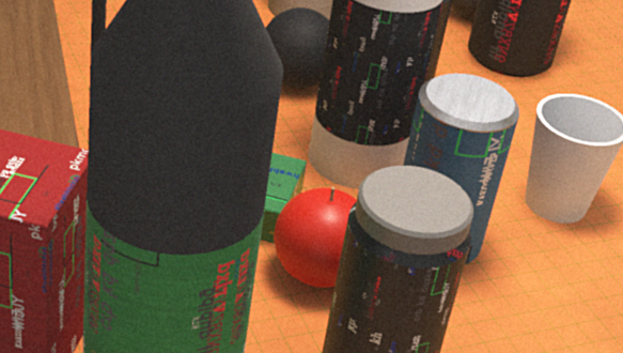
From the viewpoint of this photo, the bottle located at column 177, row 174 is 500 mm away.
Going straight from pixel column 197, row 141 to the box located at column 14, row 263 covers 156 mm.
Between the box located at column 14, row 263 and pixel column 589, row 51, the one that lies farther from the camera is pixel column 589, row 51.
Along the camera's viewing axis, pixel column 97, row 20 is 673 mm out.
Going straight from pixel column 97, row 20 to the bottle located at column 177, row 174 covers 207 mm.
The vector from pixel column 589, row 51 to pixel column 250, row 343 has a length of 522 mm.
